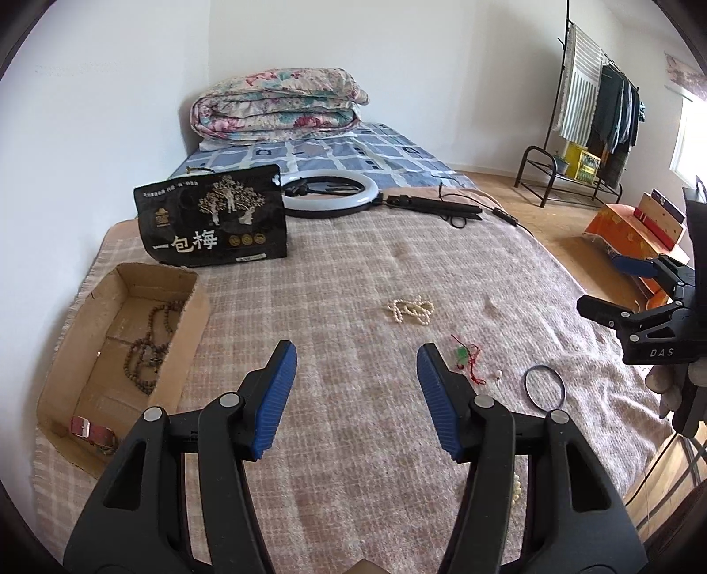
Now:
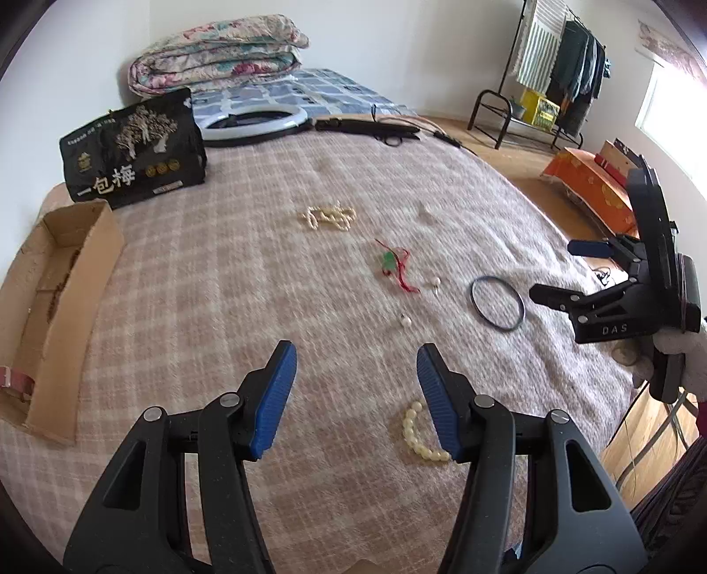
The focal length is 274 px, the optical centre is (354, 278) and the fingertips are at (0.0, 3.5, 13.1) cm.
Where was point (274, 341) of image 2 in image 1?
[372, 426]
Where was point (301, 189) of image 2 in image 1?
[383, 277]
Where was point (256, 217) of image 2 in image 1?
[345, 305]
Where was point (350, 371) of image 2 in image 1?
[430, 449]
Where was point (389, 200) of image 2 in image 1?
[460, 292]
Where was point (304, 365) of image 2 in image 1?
[395, 446]
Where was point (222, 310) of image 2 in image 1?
[323, 395]
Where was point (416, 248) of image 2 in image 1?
[483, 343]
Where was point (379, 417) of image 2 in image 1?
[449, 484]
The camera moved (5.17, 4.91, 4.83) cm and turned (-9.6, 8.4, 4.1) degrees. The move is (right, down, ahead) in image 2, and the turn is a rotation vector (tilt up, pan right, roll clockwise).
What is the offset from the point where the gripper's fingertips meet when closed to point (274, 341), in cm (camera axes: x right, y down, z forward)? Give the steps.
Same point in image 1: (372, 426)
Lens distortion: too large to triangulate
Estimated depth ≈ 20.5 cm
Right of the camera ≈ -6.3 cm
Down from the camera ≈ 5.0 cm
Offset = (right, down, depth) − fingertips = (-6.3, 5.0, 20.5) − (0.0, 3.5, 13.1) = (-6.3, 1.5, 7.4) cm
Between the fingers? no
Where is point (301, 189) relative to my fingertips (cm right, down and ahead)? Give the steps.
Same point in image 1: (383, 277)
Lens distortion: too large to triangulate
Estimated depth ≈ 34.0 cm
Right of the camera ≈ -7.0 cm
Down from the camera ≈ -11.7 cm
Offset = (right, down, depth) − fingertips = (-7.0, -11.7, 34.0) − (0.0, 3.5, 13.1) = (-7.0, -15.2, 20.9) cm
Between the fingers? no
